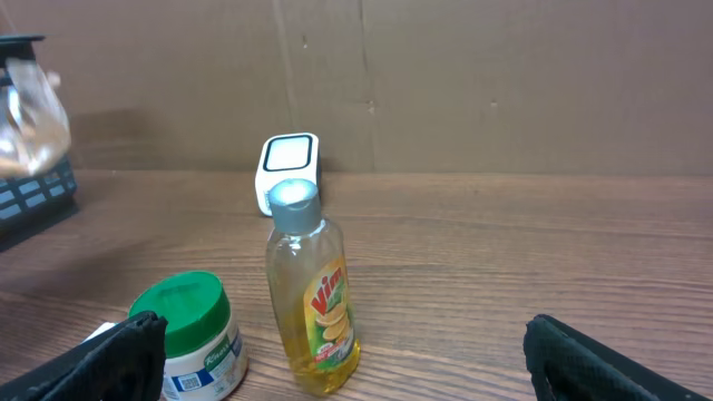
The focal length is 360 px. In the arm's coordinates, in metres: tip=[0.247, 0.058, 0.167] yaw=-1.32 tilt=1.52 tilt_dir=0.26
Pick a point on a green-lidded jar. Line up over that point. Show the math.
Green-lidded jar: pixel (206, 358)
Spot straight below the gripper: below the image
Error right in the image ≈ -0.117 m
Error up in the image ≈ 0.102 m
Image right, in the arm's axes = (cos(yaw), sin(yaw)) = (cos(-1.32), sin(-1.32)) = (0.248, -0.969)
Image up, in the arm's axes = (-sin(yaw), cos(yaw)) = (0.969, 0.248)
Move = error right · image right + error up · image up = -0.117 · (0.248, -0.969) + 0.102 · (0.969, 0.248) = (0.070, 0.139) m
Target = tip + move = (0.247, 0.058) + (0.070, 0.139) = (0.317, 0.197) m
Length of the move = √(0.070² + 0.139²) = 0.156 m
Lined up already (within 0.02 m)? 0.156 ≥ 0.02, so no
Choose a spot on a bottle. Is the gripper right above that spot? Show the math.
Bottle: pixel (308, 282)
Spot straight below the gripper: below the image
Error right in the image ≈ -0.037 m
Error up in the image ≈ 0.109 m
Image right, in the arm's axes = (cos(yaw), sin(yaw)) = (cos(-1.32), sin(-1.32)) = (0.248, -0.969)
Image up, in the arm's axes = (-sin(yaw), cos(yaw)) = (0.969, 0.248)
Move = error right · image right + error up · image up = -0.037 · (0.248, -0.969) + 0.109 · (0.969, 0.248) = (0.096, 0.063) m
Target = tip + move = (0.247, 0.058) + (0.096, 0.063) = (0.343, 0.121) m
Length of the move = √(0.096² + 0.063²) = 0.115 m
Lined up (within 0.02 m)? 0.115 ≥ 0.02, so no
